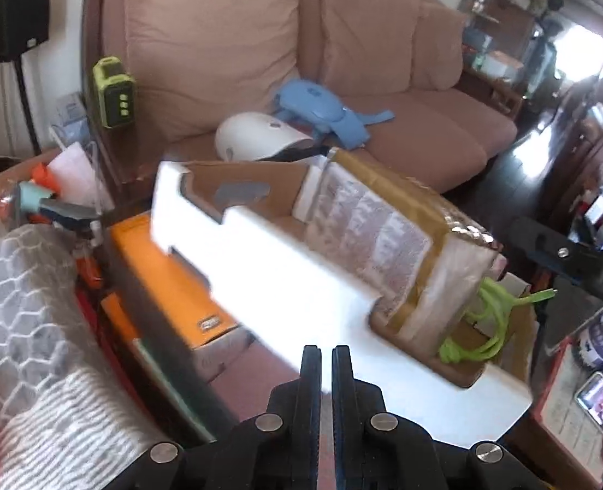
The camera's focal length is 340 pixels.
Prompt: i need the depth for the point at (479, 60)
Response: approx. 178.7 centimetres

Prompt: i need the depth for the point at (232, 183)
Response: approx. 27.6 centimetres

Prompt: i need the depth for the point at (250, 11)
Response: approx. 75.1 centimetres

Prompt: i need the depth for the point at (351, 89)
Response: approx. 115.2 centimetres

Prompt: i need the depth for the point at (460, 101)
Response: approx. 149.3 centimetres

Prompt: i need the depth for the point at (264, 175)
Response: approx. 30.2 centimetres

